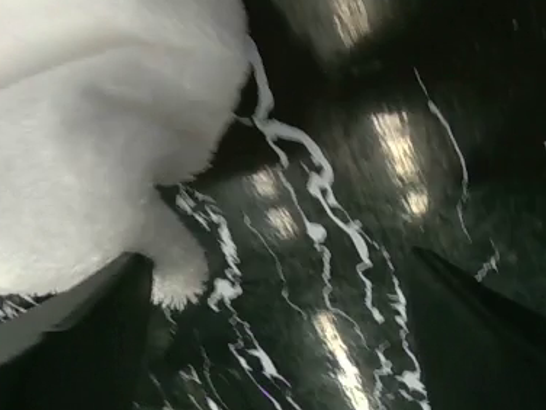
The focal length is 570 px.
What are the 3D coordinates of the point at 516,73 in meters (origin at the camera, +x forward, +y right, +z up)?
(0.139, 0.061, 0.033)

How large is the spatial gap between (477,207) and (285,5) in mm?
79

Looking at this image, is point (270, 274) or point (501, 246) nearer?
point (501, 246)

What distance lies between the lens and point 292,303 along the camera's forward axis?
219mm

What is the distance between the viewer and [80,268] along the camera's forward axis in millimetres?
162

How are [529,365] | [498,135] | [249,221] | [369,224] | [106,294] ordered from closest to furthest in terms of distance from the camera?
[529,365] < [106,294] < [498,135] < [369,224] < [249,221]

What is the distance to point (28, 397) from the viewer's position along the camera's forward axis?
8.1 centimetres

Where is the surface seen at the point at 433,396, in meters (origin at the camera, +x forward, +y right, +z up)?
(0.132, 0.037, -0.044)

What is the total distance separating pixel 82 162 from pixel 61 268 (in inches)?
1.25

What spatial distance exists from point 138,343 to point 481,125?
104 millimetres

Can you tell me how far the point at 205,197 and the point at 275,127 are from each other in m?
0.045

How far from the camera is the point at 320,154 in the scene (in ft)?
0.585

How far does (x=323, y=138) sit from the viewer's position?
0.573 feet

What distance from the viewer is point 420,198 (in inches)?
6.69

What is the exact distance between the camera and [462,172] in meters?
0.159

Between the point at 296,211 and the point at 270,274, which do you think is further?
the point at 270,274

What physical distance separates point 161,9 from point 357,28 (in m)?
0.052

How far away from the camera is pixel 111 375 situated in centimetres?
11.9

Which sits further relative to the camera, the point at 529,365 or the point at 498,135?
the point at 498,135

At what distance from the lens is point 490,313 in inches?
3.90

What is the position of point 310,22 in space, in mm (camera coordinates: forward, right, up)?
(156, 10, 51)

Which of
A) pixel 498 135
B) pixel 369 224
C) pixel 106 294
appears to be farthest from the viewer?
pixel 369 224

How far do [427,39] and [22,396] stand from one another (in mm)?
120
